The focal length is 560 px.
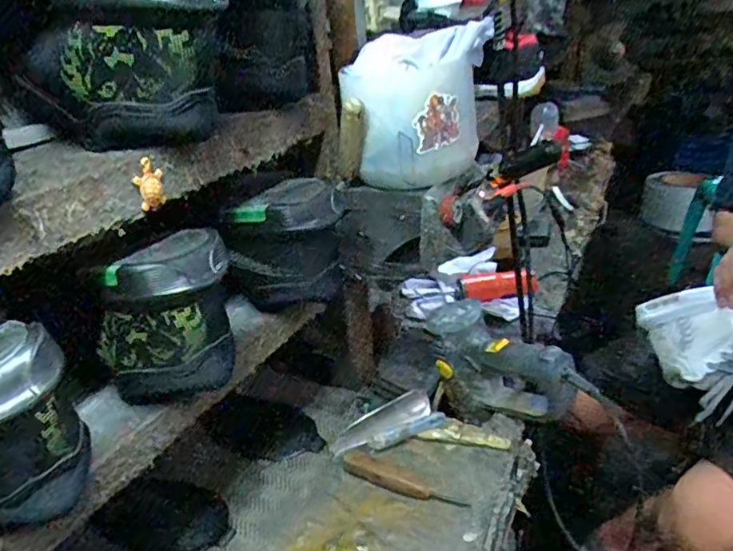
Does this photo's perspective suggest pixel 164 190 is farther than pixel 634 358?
No

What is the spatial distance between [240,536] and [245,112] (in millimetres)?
419

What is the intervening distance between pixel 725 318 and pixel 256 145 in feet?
2.061

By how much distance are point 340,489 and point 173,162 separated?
0.389 m

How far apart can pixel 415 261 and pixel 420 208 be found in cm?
7.6

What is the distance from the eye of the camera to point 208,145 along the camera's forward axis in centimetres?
45.9

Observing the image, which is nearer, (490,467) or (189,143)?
(189,143)

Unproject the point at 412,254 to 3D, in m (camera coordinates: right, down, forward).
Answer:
(0.053, -0.024, 0.654)

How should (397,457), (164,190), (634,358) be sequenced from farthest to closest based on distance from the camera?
1. (634,358)
2. (397,457)
3. (164,190)

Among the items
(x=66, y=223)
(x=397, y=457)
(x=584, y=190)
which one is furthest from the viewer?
(x=584, y=190)

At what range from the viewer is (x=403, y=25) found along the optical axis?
0.636 meters

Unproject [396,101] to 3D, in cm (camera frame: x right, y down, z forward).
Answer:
(3.1, -17.9, 58.2)

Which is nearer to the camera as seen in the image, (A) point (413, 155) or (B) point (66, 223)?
(B) point (66, 223)

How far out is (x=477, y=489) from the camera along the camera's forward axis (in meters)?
0.613

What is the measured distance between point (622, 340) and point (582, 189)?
0.539 m

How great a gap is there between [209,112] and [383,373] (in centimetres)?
42.9

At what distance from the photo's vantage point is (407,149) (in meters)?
0.587

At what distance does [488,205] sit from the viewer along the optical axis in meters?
0.636

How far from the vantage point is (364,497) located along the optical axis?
604 millimetres

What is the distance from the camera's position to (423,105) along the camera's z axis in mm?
563

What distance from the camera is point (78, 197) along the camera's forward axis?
36.8cm

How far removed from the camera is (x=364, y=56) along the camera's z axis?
1.922 feet

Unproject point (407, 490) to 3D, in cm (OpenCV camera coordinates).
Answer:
(4.4, 23.3, 61.0)
